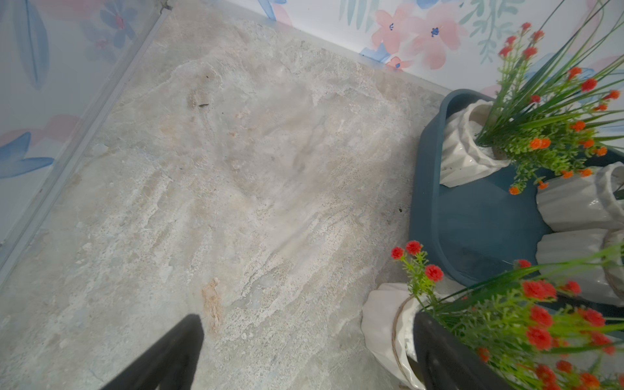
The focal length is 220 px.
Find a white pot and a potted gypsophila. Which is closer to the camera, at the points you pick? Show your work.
White pot: at (469, 163), depth ≈ 27.8 cm
Potted gypsophila: at (492, 314), depth ≈ 13.4 cm
Comparison: 13.4 < 27.8
Closer: potted gypsophila
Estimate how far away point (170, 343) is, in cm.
7.5
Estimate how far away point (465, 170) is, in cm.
28.6
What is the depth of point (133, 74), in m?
0.297
